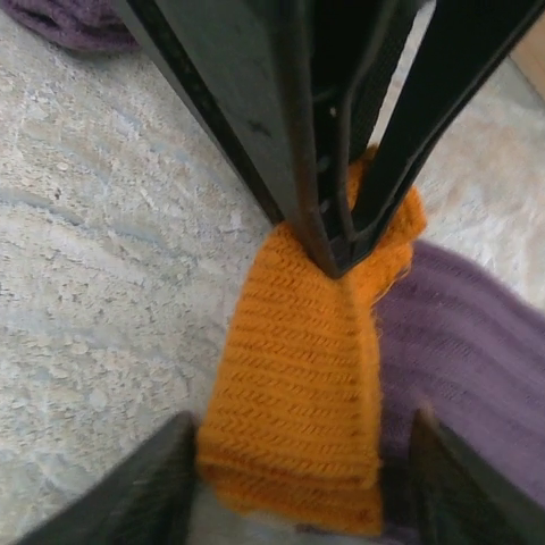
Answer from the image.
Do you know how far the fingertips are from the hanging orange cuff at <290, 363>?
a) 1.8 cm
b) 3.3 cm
a
